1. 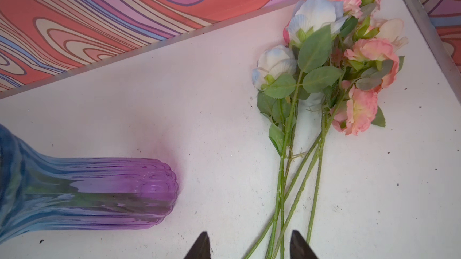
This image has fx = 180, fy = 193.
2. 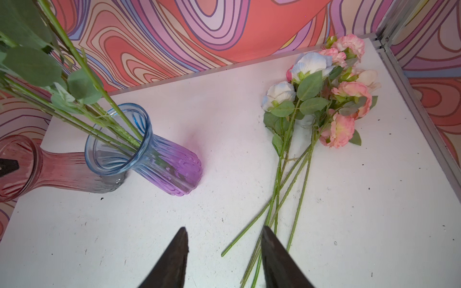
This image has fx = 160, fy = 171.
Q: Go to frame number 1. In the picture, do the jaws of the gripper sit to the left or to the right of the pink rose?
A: left
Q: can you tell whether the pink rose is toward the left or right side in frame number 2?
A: right
